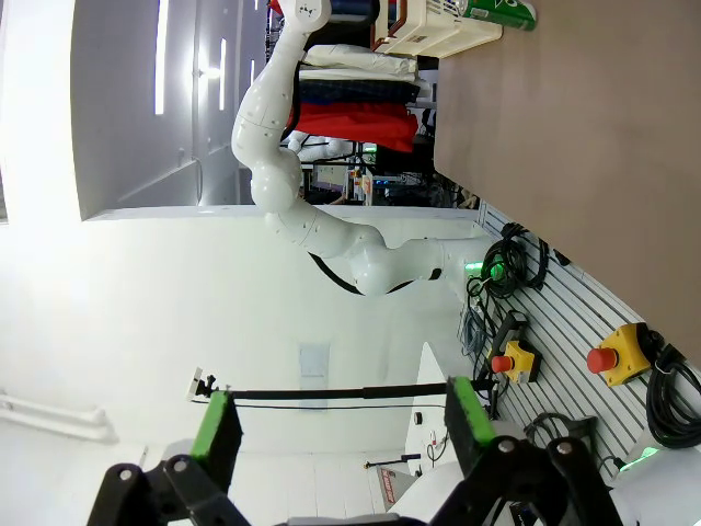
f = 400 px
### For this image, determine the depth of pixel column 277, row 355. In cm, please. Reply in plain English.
Close to 212 cm.

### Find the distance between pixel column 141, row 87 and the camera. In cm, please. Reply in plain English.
I'd estimate 241 cm.

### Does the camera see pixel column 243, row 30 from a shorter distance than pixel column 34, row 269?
No

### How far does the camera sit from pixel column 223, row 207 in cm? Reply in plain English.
Somewhere near 201 cm.

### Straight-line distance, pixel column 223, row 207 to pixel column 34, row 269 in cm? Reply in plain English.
Just about 127 cm.

